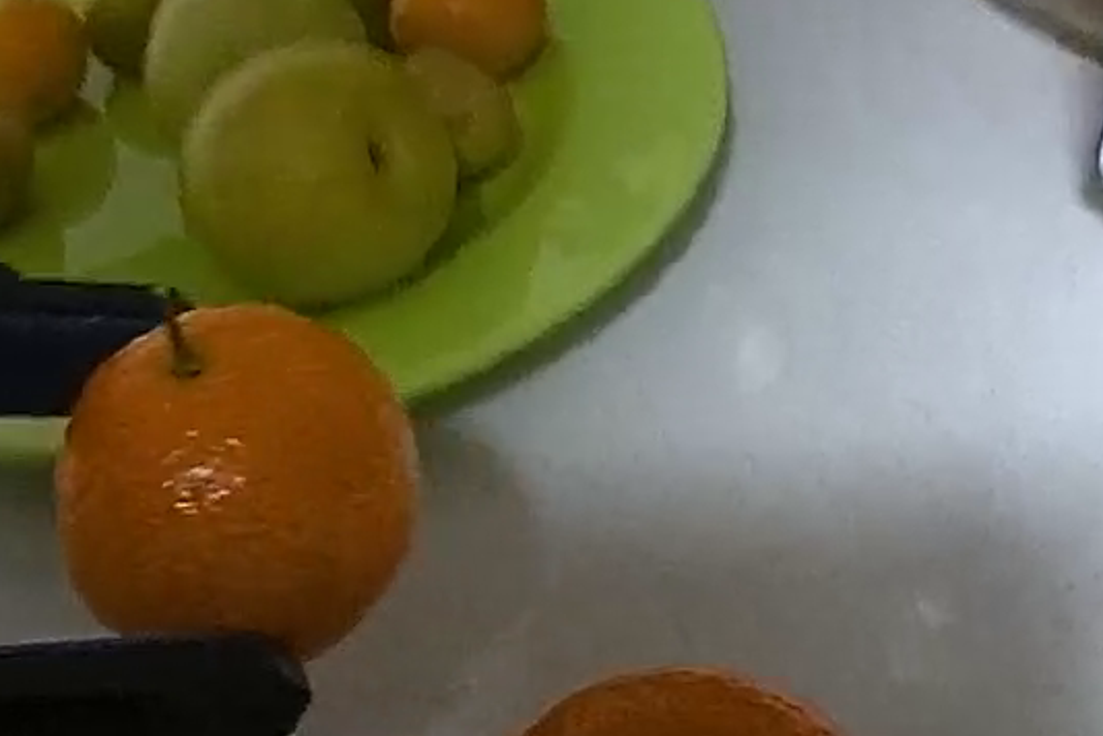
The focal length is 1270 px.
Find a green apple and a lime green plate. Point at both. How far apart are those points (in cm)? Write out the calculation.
Green apple: pixel (321, 154), depth ~ 20.3 cm
Lime green plate: pixel (631, 87), depth ~ 26.7 cm
Gap in the image plane ~ 5.7 cm
Depth gap = 26.7 - 20.3 = 6.4 cm
Distance = sqrt(gap in the image plane**2 + depth gap**2) = sqrt(5.7**2 + 6.4**2) = 8.6 cm
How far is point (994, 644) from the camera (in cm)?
19.6
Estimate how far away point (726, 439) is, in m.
0.223
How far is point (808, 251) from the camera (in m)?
0.258
